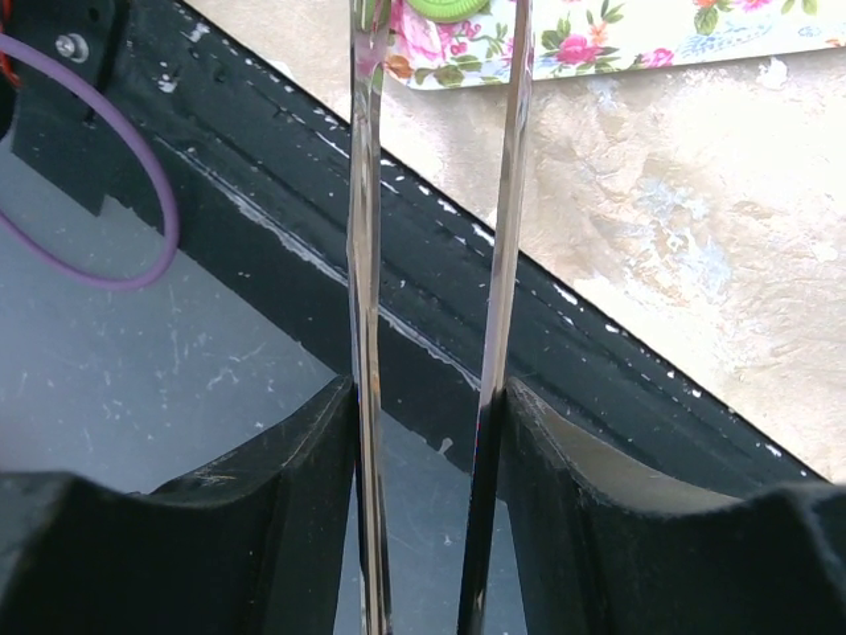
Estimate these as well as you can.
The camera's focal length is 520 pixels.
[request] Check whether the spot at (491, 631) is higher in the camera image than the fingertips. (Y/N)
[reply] N.
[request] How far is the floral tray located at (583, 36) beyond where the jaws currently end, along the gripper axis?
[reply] The gripper's remaining advance to be level with the floral tray located at (583, 36) is 128 mm.
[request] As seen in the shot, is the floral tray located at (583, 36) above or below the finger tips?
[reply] In the shot, the floral tray located at (583, 36) is above the finger tips.
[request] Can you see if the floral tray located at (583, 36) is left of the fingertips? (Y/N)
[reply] N
